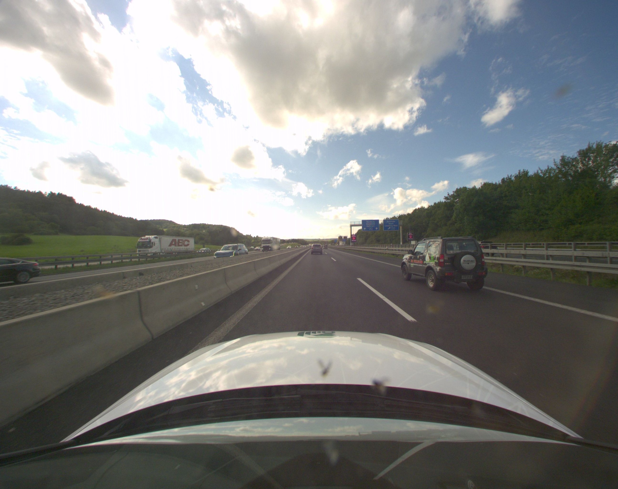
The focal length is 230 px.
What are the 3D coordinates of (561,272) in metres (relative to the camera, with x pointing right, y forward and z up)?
(12.10, 11.27, -1.42)

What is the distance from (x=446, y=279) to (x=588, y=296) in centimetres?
370

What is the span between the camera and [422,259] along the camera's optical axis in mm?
8174

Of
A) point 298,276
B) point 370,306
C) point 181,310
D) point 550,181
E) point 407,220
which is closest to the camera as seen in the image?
point 181,310

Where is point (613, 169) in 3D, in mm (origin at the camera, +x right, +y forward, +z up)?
(35444, 27303, 8555)

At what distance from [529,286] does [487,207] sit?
41.5 metres

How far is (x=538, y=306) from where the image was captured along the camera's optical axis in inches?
214

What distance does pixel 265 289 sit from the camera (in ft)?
26.5

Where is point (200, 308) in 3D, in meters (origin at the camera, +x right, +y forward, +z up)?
(-2.61, 5.35, -1.48)

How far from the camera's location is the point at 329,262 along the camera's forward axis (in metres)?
19.5

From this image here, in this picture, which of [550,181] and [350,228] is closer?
[550,181]

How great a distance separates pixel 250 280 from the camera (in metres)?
9.37

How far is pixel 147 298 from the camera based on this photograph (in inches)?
154

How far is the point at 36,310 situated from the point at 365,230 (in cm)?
7307

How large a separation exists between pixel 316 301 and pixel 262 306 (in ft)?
4.67

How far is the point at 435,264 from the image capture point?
7.37 m

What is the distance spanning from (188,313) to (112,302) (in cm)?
173

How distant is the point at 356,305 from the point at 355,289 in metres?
2.15

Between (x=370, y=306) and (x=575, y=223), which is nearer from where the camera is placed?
(x=370, y=306)

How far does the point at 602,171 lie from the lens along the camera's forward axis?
2788cm

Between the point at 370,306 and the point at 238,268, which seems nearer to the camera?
the point at 370,306

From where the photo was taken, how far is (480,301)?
233 inches

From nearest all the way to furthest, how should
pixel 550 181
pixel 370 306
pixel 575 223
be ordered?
pixel 370 306, pixel 575 223, pixel 550 181
